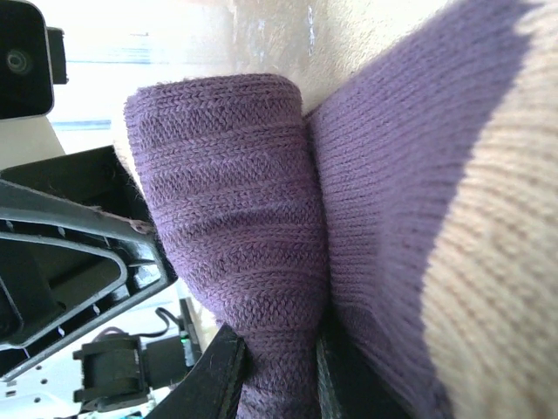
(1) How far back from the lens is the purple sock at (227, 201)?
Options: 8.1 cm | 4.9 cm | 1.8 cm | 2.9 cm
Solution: 8.1 cm
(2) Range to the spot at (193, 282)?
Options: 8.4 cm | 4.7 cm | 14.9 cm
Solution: 8.4 cm
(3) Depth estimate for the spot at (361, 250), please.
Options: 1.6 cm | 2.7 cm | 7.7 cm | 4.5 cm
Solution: 7.7 cm
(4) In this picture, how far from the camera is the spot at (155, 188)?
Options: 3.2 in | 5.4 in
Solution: 3.2 in
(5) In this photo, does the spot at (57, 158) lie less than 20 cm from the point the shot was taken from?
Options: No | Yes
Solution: Yes
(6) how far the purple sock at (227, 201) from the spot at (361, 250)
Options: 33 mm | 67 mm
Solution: 33 mm
